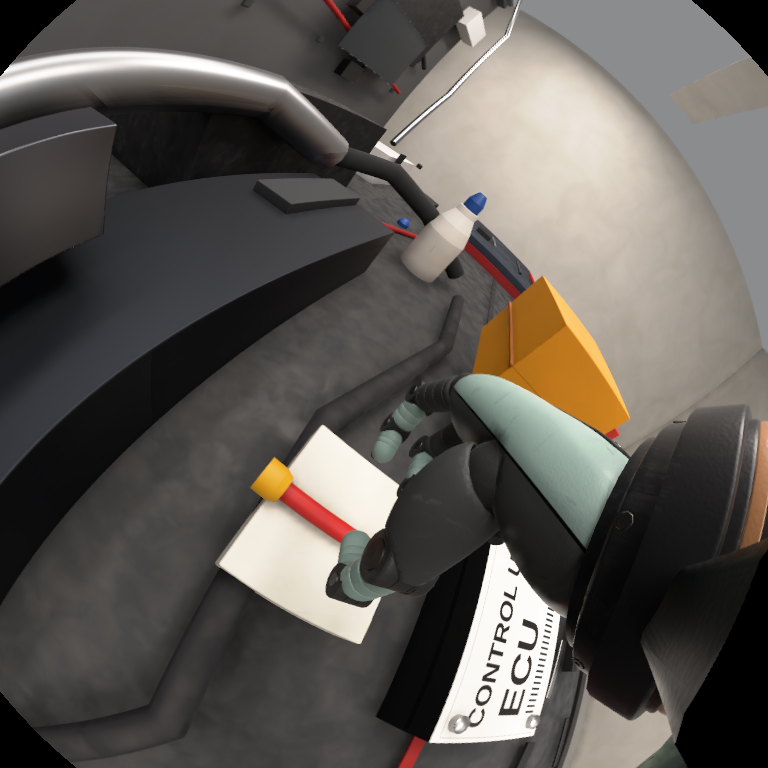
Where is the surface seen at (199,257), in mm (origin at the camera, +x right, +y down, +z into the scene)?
(-181, -124, 234)

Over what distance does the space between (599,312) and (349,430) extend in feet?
9.890

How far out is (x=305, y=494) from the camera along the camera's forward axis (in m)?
0.218

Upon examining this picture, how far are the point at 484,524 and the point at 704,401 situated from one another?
435.3 cm

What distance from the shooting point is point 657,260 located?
5.819ft

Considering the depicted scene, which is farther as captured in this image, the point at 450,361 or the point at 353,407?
the point at 450,361

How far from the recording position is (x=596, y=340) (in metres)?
2.490

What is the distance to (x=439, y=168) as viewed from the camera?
2179mm

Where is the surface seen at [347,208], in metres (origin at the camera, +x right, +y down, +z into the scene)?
(-0.071, -0.340, 0.502)

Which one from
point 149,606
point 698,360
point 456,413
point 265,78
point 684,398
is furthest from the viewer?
point 684,398

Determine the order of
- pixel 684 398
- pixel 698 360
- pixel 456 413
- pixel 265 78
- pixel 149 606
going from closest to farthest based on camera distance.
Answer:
pixel 456 413 → pixel 149 606 → pixel 265 78 → pixel 698 360 → pixel 684 398

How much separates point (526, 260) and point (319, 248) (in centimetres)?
265.3

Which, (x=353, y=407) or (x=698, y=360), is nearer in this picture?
(x=353, y=407)

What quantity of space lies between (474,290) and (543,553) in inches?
44.63

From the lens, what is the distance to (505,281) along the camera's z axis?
4.606 feet

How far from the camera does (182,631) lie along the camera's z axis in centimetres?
15.0

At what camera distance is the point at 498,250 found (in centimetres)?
159.7

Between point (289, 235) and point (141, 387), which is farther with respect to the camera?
point (289, 235)

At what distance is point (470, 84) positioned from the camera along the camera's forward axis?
156.8cm

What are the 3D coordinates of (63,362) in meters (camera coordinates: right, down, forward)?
(-0.216, -0.015, 0.115)

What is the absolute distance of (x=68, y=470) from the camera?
125 mm

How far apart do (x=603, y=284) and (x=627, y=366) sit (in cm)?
98.4

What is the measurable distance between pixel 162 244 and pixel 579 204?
9.649 ft
